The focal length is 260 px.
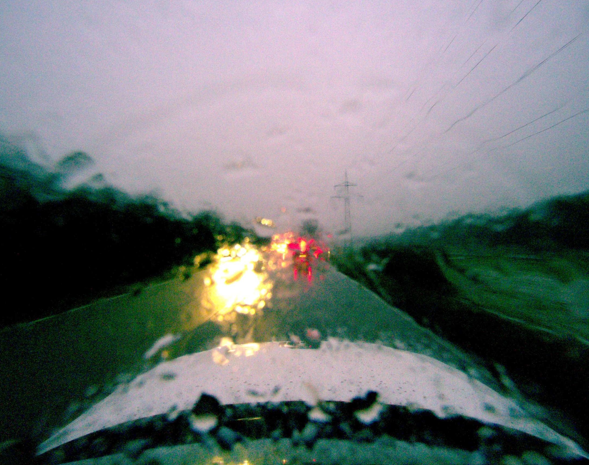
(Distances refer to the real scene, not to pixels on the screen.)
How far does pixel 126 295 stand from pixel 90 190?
9.10 metres

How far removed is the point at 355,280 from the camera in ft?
35.0

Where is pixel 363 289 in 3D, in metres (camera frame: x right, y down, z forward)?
(2.33, 1.91, 8.77)

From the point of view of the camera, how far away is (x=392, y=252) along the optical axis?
15956mm

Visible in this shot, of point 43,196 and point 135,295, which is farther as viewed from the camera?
point 43,196

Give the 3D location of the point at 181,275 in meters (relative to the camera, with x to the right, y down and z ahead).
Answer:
(-5.70, 2.18, 13.22)

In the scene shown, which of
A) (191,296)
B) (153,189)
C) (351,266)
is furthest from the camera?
(153,189)

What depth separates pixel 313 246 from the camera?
2062 cm

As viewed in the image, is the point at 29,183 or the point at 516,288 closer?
the point at 29,183

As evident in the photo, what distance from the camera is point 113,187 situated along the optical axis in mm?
15681

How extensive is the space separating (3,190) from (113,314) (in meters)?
9.13

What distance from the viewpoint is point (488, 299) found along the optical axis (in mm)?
20527

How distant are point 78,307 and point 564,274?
154 ft

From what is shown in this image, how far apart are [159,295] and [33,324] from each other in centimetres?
296

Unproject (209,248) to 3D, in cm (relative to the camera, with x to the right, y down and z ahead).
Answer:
(-985, 187, 3047)

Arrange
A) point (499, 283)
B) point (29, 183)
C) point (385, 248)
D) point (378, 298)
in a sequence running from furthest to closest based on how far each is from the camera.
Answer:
point (499, 283), point (385, 248), point (29, 183), point (378, 298)

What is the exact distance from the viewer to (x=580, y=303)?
18180mm

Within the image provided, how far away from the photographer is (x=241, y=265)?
1677 cm

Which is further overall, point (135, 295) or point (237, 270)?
point (237, 270)

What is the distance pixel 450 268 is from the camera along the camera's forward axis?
12075 millimetres

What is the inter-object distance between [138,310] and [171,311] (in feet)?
2.71

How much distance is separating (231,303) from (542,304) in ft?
73.7

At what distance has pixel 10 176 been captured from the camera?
977 centimetres
